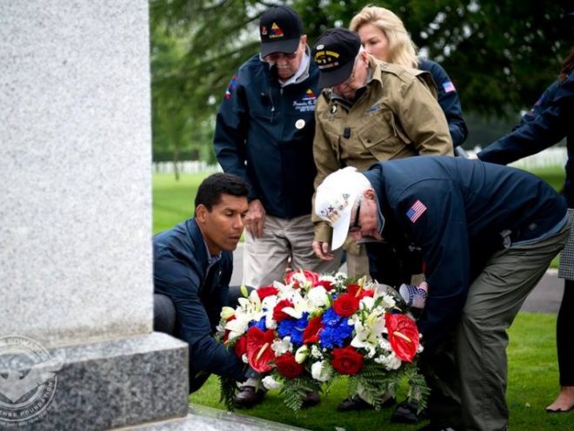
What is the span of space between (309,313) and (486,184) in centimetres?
102

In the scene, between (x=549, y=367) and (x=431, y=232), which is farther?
(x=549, y=367)

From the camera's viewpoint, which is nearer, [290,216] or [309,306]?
[309,306]

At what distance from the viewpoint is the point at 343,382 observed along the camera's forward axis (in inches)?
226

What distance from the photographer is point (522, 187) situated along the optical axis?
4.06 m

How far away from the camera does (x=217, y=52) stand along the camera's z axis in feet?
79.8

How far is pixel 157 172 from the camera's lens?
6811 cm

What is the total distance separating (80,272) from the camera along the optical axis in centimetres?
285

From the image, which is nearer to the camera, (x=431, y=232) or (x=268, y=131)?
(x=431, y=232)

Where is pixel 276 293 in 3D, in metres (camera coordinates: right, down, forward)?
(-0.05, 0.39, 4.29)

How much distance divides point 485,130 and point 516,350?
55.1m

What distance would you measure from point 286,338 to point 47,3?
1.86 metres

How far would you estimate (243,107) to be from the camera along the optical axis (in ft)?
17.6

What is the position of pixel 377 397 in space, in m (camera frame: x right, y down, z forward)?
(0.46, 0.92, 4.36)

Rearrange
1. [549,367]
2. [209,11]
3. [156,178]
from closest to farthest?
[549,367] < [209,11] < [156,178]

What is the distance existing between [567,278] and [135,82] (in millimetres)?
2932

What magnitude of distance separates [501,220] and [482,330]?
517mm

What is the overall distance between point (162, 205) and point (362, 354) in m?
21.8

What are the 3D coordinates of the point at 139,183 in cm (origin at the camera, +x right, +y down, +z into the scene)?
(-50, -11, 293)

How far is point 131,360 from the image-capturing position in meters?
2.84

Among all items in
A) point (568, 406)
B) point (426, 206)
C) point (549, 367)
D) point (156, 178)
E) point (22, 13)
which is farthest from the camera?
point (156, 178)

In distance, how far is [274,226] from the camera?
17.8 ft

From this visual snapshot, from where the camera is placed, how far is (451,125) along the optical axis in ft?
17.3
